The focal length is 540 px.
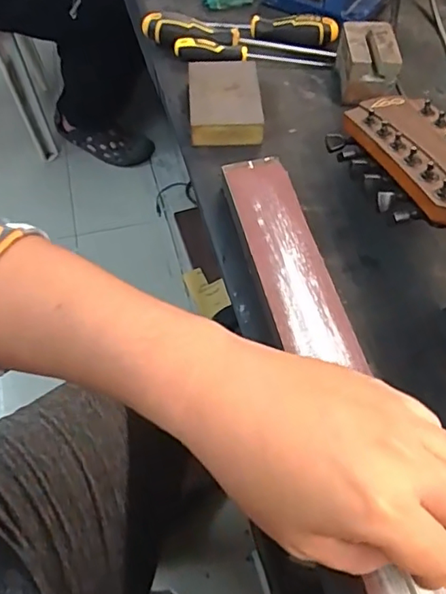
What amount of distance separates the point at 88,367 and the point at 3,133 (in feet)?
5.616

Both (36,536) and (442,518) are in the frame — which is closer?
(442,518)

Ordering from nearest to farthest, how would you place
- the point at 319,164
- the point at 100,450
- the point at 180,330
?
the point at 180,330 → the point at 319,164 → the point at 100,450

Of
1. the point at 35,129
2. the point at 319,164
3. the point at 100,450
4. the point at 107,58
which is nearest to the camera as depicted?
the point at 319,164

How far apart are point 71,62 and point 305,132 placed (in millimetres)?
954

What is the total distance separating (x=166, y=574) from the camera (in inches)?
39.50

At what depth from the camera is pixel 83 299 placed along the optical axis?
313 millimetres

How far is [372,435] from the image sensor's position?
0.812ft

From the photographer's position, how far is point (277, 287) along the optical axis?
1.292ft

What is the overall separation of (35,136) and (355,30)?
1241 mm

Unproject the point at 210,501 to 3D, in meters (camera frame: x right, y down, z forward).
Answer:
(-0.023, 0.376, 1.046)

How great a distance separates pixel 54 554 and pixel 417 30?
2.203 ft

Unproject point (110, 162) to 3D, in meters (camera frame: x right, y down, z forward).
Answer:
(-0.326, -0.393, 1.533)

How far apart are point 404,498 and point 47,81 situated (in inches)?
65.47

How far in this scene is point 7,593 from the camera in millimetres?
379

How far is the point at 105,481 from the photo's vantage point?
1.741 ft

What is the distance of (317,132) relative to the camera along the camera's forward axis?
20.15 inches

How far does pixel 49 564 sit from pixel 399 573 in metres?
0.313

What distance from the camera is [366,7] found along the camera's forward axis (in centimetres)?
61.7

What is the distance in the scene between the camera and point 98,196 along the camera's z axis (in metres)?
1.544

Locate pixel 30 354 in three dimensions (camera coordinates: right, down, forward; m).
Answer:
(-0.117, 0.034, 0.334)

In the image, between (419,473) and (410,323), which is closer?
(419,473)

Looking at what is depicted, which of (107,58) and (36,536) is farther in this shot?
(107,58)
